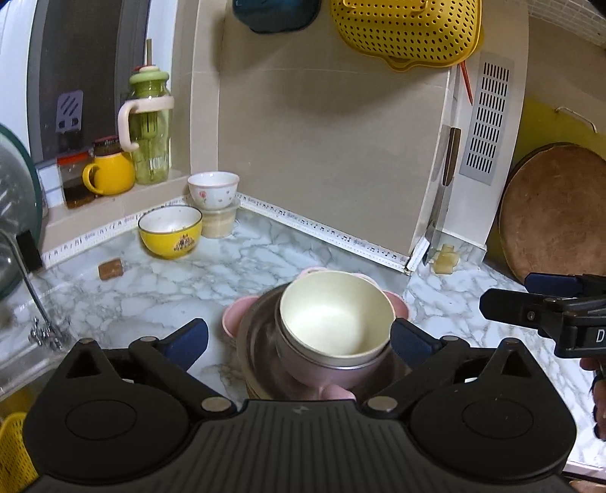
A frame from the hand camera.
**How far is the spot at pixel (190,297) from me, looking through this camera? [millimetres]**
Approximately 438 mm

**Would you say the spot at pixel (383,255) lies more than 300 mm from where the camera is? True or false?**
True

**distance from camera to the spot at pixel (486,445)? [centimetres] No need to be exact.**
Approximately 4 cm

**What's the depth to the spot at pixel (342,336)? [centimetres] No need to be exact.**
Approximately 30 cm

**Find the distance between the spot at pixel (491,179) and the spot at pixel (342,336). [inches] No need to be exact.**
Approximately 20 in

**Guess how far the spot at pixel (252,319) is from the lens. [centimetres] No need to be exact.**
Approximately 30 cm

